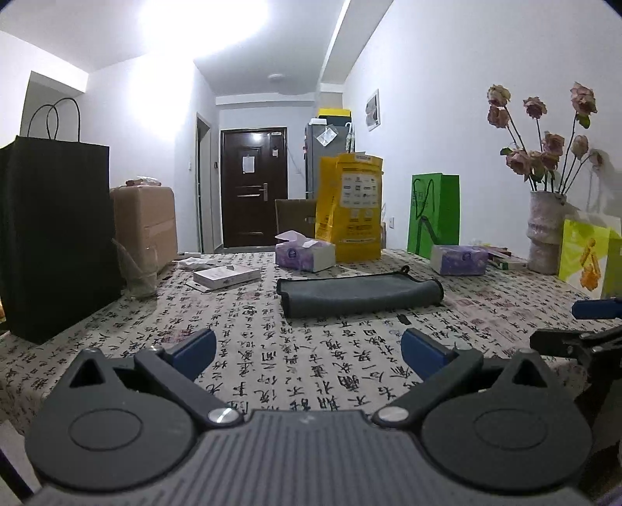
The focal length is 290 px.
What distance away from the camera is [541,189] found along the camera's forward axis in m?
0.67

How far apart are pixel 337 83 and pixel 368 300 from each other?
4.07 metres

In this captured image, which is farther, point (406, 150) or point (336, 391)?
point (406, 150)

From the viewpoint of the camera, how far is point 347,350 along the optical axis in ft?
1.18

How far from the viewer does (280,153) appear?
480.9 cm

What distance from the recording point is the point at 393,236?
2.28 m

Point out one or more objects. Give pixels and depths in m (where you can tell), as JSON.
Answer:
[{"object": "yellow bag", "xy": [350, 206], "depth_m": 0.785}, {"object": "green bag", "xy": [434, 212], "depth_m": 0.834}, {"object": "flower vase", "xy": [544, 230], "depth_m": 0.627}, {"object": "glass", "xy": [138, 273]}, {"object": "white box", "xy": [228, 276], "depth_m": 0.618}, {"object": "patterned tablecloth", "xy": [311, 350], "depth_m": 0.361}]

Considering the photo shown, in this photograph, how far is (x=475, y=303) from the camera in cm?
48.8

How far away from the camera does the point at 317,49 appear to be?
280.4cm

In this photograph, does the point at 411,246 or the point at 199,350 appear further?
the point at 411,246

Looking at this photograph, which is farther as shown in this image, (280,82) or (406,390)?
(280,82)

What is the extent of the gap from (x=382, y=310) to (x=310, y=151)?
3147 millimetres

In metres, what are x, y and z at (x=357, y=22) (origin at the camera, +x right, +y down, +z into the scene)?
(0.431, -2.169, 1.980)

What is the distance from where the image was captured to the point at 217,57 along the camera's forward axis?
2.85m

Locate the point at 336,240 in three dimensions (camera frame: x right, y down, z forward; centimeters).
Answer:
(7.3, -5.4, 81.2)

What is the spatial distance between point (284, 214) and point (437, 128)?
3.303 feet

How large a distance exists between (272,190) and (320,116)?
1855mm

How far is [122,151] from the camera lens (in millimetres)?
2534
